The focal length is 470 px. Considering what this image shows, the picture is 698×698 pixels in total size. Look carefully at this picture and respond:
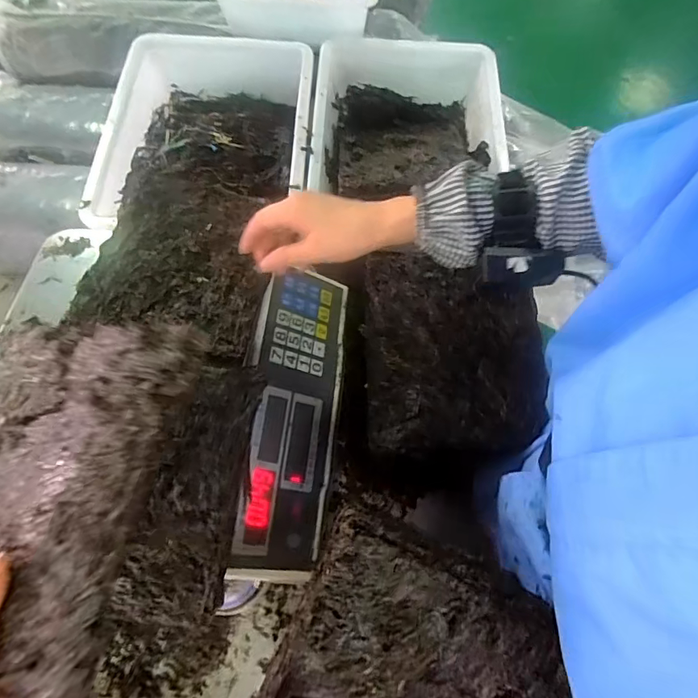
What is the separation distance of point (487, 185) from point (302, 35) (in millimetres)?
557

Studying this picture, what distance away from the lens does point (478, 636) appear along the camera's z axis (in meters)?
0.326

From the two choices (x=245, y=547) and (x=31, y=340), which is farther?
(x=245, y=547)

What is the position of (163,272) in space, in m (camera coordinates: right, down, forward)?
(-0.189, -0.080, 0.487)

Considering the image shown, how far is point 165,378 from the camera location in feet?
0.870

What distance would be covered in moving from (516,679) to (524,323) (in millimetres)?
301

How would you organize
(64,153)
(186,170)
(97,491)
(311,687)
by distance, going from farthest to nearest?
(64,153), (186,170), (311,687), (97,491)

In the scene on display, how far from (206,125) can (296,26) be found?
0.229 meters

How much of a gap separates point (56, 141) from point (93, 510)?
779 millimetres

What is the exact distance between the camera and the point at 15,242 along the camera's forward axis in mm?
732

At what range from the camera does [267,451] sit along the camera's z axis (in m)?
0.486

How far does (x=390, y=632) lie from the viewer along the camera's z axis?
1.086 feet

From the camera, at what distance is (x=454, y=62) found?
72.9cm

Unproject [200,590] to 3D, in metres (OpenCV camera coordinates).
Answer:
(-0.108, 0.174, 0.370)

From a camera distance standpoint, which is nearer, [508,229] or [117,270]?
[508,229]

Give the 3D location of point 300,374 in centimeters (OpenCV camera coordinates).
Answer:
(-5.2, 2.6, 52.6)

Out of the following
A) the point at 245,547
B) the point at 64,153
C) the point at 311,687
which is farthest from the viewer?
the point at 64,153

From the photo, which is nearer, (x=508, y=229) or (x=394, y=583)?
(x=394, y=583)

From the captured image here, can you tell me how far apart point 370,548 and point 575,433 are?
0.159 meters

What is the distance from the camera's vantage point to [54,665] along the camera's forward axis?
0.711ft

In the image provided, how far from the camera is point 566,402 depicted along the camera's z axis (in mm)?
294

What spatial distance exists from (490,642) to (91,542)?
250mm

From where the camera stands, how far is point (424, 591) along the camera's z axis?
0.334 metres
